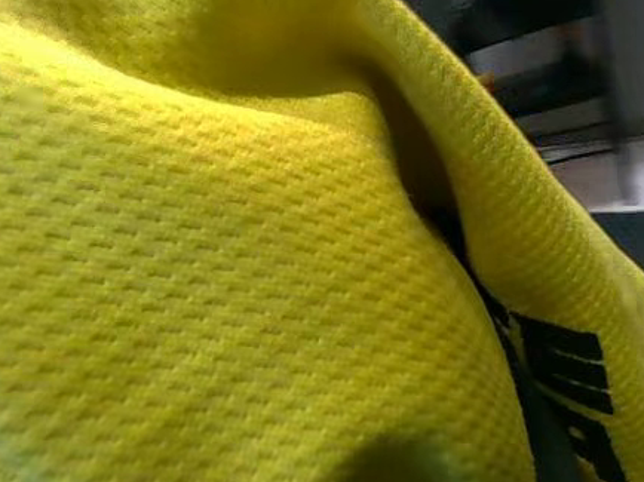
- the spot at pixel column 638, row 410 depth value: 3 inches
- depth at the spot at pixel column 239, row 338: 2 inches
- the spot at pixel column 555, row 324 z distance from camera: 3 inches
